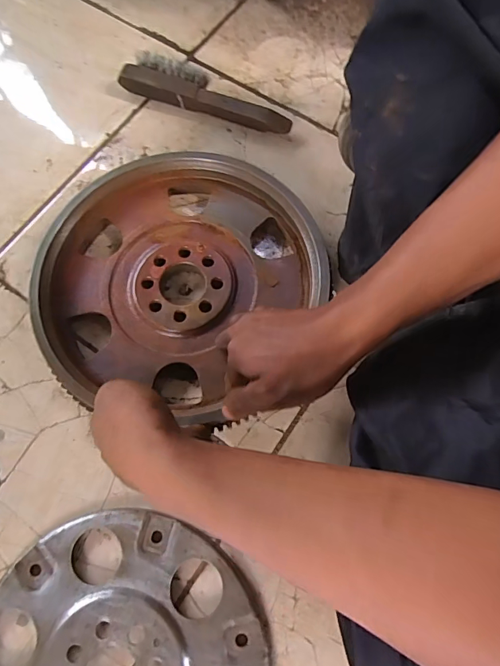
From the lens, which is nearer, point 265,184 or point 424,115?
point 424,115

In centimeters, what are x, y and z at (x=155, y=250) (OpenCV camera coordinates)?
(-10.9, -9.5, 49.1)

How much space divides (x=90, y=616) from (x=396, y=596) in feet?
1.043

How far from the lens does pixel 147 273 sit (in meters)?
0.479

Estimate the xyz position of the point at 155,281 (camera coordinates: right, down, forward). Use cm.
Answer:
(-10.5, -5.8, 47.6)

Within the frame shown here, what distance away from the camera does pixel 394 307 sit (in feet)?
0.965

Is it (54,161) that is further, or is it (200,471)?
(54,161)

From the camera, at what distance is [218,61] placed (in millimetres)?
606

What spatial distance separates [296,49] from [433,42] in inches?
13.29

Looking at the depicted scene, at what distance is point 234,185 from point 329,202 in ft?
0.395

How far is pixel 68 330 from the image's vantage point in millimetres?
458

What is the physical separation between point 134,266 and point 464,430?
1.207 ft

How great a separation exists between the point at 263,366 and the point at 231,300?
0.161 m

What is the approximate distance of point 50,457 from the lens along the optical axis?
0.442 meters

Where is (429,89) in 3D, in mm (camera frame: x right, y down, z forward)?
(148, -201, 353)

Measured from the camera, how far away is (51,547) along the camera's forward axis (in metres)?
0.407

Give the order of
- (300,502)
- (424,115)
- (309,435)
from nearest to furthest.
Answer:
1. (300,502)
2. (424,115)
3. (309,435)

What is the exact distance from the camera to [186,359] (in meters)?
0.450

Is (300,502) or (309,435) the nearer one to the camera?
(300,502)

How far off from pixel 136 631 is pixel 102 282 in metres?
0.343

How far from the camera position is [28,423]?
1.485ft

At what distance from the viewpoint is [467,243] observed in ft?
0.911

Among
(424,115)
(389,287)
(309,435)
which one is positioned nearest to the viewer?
(389,287)
